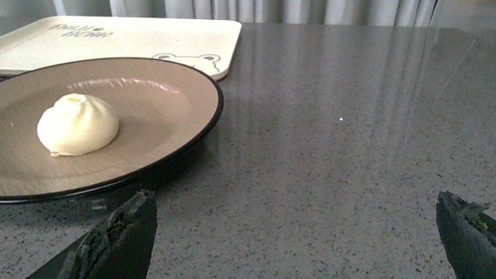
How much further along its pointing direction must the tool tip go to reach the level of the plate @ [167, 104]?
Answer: approximately 223 mm
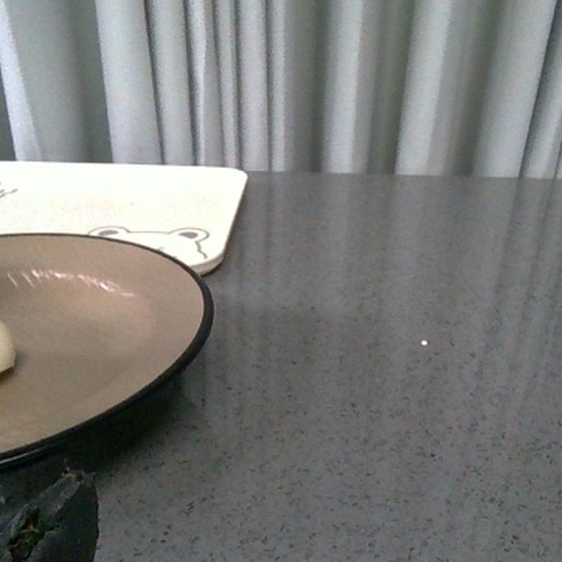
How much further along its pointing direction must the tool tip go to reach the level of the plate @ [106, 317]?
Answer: approximately 228 mm
